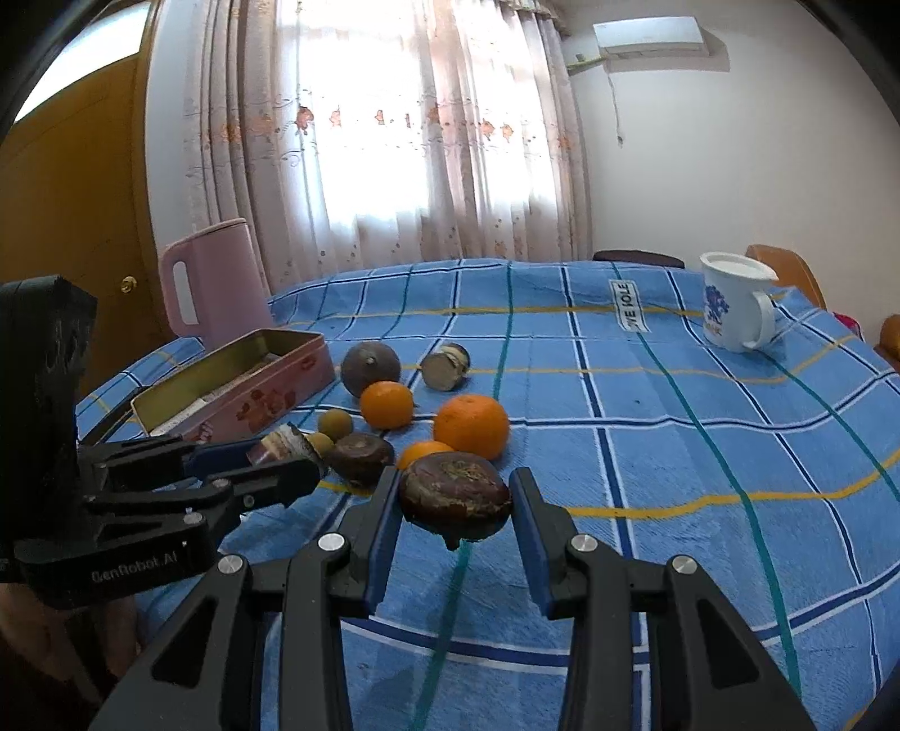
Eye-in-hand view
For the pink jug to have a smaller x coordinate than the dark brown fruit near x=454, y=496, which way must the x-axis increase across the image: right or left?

right

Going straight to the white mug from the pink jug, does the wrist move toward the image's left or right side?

right

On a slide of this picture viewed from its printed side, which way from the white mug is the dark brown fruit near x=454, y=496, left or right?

left

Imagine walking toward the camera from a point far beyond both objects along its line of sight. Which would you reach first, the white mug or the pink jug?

the pink jug

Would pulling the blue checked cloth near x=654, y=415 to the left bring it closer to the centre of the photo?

yes

